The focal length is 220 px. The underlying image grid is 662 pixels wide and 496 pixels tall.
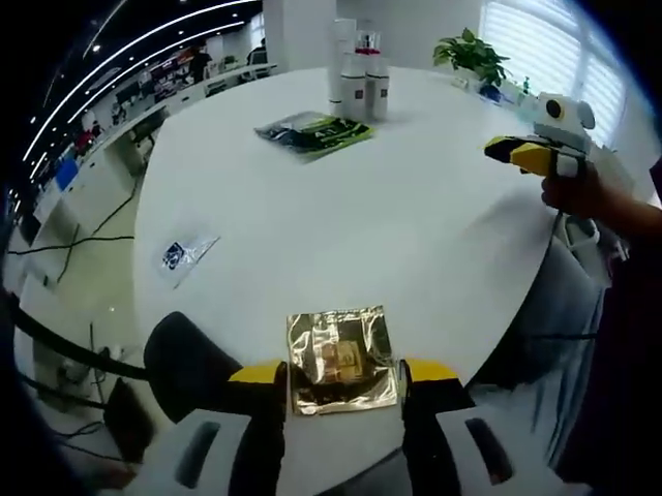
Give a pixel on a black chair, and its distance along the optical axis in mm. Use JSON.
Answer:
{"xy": [191, 362], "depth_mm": 94}

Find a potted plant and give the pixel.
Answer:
(471, 52)

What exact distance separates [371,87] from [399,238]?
0.257 m

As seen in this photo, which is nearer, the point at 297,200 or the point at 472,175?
the point at 297,200

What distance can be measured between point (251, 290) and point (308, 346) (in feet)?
0.183

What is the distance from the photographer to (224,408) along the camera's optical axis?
0.060 m

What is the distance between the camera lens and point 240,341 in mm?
123

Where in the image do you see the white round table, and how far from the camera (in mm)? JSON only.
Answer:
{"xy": [414, 238], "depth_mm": 166}

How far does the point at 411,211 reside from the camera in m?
0.182

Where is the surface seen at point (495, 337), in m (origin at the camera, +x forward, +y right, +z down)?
(0.120, 0.111, 0.053)

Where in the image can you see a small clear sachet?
[186,251]

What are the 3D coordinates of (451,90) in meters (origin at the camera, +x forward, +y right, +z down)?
(0.585, 0.444, -0.685)

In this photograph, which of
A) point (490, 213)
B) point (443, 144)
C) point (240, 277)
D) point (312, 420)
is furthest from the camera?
point (443, 144)

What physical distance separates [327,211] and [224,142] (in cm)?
25.0

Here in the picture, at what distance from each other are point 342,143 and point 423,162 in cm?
10.3

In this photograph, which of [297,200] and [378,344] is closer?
[378,344]

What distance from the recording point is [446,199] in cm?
19.3

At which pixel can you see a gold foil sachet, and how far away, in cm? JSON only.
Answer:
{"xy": [341, 359], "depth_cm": 11.8}

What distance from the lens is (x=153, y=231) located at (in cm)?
17.8

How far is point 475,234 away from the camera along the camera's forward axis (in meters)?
0.170

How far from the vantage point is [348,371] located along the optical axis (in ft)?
0.374

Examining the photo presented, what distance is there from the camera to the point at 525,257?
0.156 meters
